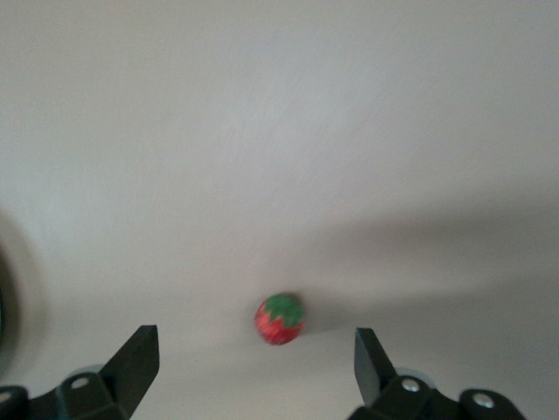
From the camera, how far is the strawberry? [centimetres]
22.1 cm

Could a parallel gripper set to 7 cm close around the strawberry?
Yes

